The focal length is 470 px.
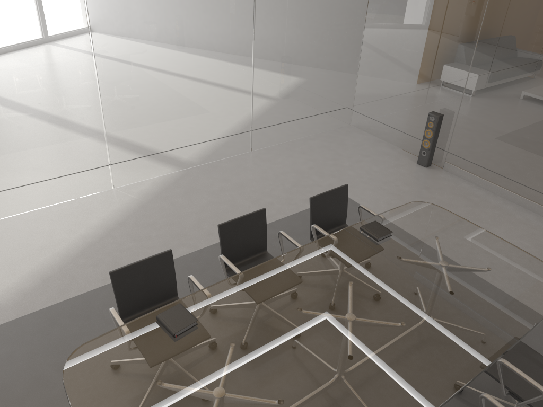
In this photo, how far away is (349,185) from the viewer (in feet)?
18.5

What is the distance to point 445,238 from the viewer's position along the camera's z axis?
3496 mm

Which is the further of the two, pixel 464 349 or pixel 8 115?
pixel 8 115

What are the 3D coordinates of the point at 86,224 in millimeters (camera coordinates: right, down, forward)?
(-1838, 214, 4678)

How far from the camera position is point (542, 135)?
4.98 m

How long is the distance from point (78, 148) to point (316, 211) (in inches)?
104

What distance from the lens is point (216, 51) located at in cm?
530

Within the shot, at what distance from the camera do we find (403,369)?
246 cm

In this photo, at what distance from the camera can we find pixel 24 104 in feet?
14.3

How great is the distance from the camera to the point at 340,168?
5982mm

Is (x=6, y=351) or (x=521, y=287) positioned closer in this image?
(x=521, y=287)

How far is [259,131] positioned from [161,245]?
7.83 feet

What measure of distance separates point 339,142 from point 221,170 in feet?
6.12

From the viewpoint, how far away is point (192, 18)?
16.3 ft

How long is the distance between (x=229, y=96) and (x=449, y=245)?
330 centimetres

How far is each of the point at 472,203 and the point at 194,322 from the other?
12.9 feet

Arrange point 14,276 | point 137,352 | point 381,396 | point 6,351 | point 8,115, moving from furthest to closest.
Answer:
1. point 8,115
2. point 14,276
3. point 6,351
4. point 137,352
5. point 381,396

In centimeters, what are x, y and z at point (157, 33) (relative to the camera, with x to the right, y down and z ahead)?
(-117, -174, 480)

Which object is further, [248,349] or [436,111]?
[436,111]

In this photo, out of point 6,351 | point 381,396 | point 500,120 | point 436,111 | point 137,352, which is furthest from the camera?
point 436,111

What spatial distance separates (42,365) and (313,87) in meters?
4.72

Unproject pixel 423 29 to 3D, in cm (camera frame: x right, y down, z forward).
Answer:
(187, -213, 577)

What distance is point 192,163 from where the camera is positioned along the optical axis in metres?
5.80
